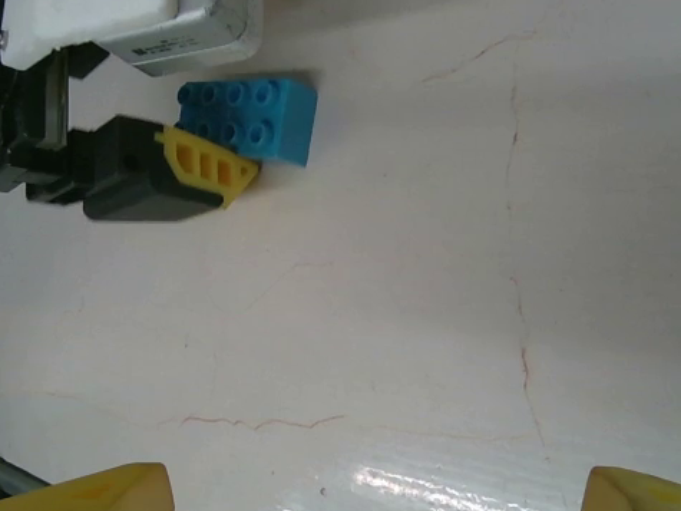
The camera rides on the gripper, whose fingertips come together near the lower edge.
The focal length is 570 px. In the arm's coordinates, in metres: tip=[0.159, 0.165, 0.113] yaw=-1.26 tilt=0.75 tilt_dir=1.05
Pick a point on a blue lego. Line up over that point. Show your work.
Blue lego: at (263, 118)
Where the gripper would land: (546, 413)
Gap right in the picture ≈ -0.105 m
Gap up in the picture ≈ 0.110 m
Picture right, in the arm's axes = (cos(yaw), sin(yaw)) = (cos(-1.26), sin(-1.26)) = (0.306, -0.952)
Picture up, in the arm's axes = (-sin(yaw), cos(yaw)) = (0.952, 0.306)
Move = gap right × picture right + gap up × picture up = -0.105 × (0.306, -0.952) + 0.110 × (0.952, 0.306) = (0.073, 0.134) m
Goal = tip + move = (0.159, 0.165) + (0.073, 0.134) = (0.232, 0.299) m
Distance to move = √(0.073² + 0.134²) = 0.153 m
Lined up already (within 0.02 m)? 0.153 ≥ 0.02, so no
